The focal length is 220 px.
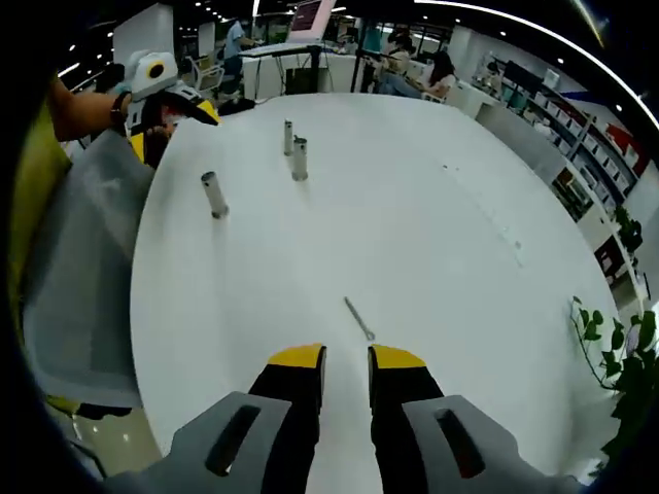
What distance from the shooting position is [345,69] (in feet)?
5.078

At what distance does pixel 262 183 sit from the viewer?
0.995 feet

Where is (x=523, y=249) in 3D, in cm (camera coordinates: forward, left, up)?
(30.1, -34.7, 0.4)

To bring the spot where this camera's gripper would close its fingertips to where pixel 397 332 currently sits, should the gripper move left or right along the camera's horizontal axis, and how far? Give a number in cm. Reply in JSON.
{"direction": "right", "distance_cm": 5.6}

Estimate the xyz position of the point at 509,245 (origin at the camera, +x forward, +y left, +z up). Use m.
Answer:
(0.299, -0.300, 0.011)

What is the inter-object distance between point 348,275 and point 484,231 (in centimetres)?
25.2

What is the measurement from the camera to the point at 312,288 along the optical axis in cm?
22.2

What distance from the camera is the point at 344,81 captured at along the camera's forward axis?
165.7 centimetres

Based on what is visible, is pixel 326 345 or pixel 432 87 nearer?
pixel 326 345

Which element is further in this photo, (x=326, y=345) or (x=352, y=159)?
(x=352, y=159)

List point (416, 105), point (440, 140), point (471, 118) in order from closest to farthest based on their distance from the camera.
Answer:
point (440, 140)
point (416, 105)
point (471, 118)

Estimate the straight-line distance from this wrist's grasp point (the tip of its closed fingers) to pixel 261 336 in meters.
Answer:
0.102

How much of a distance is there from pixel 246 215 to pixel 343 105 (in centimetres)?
48.3

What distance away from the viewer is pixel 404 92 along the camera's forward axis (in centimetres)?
159.8

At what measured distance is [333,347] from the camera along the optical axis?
0.191 m

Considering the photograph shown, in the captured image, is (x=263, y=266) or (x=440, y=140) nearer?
(x=263, y=266)

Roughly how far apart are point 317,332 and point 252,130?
436mm

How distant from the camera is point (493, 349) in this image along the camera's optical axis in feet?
0.650

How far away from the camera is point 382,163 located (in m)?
0.369

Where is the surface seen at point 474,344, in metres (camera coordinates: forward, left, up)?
(0.202, -0.157, -0.107)

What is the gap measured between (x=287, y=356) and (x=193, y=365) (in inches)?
5.95

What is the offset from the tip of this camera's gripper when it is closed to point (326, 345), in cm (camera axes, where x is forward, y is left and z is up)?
(6.6, 1.5, -2.6)

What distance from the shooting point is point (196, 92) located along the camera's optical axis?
0.674 ft

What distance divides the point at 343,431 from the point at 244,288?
17.3 centimetres

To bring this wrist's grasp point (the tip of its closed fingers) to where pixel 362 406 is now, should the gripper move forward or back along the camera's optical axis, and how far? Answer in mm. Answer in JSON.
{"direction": "forward", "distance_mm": 36}

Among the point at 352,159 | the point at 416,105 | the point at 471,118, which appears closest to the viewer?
the point at 352,159

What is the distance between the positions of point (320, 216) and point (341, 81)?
2116 millimetres
